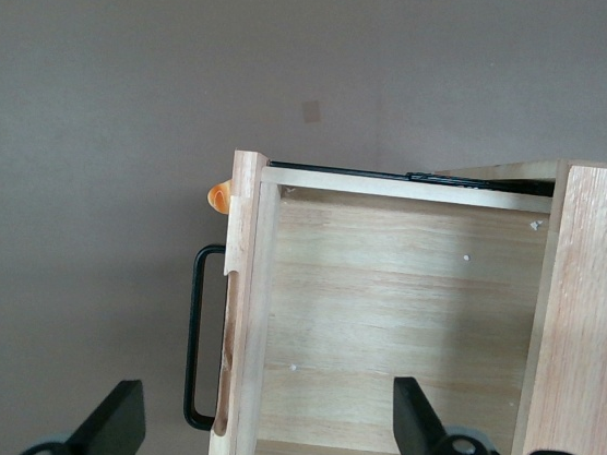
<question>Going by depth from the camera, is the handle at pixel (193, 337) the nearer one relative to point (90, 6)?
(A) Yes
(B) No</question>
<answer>(A)</answer>
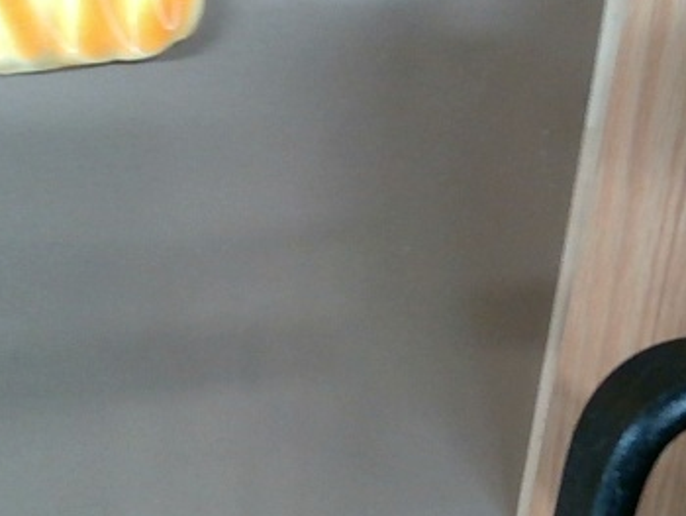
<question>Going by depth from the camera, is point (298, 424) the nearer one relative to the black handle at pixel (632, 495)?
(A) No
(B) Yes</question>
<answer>(A)</answer>
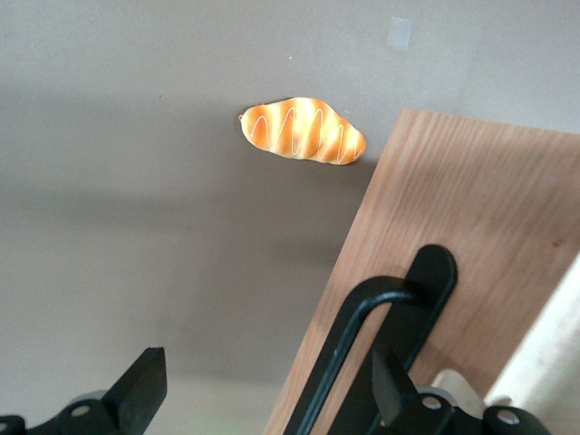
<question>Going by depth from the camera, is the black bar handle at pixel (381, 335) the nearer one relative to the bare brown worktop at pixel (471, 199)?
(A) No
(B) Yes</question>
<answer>(A)</answer>
